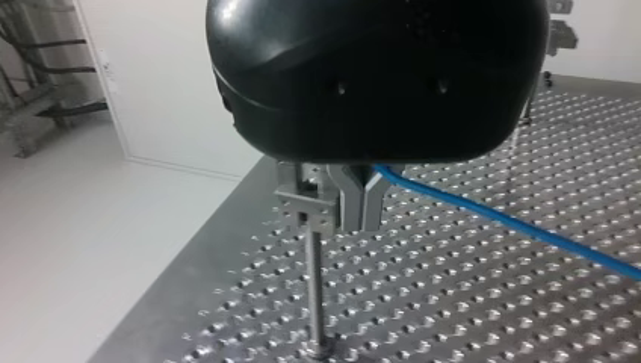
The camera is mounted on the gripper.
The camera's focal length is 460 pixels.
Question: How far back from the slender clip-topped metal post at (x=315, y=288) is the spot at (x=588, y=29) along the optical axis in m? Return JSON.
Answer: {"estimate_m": 0.705}

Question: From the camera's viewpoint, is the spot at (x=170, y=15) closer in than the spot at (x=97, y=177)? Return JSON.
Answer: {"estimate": true}

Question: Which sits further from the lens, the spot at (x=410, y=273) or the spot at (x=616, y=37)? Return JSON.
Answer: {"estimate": "spot at (x=616, y=37)"}

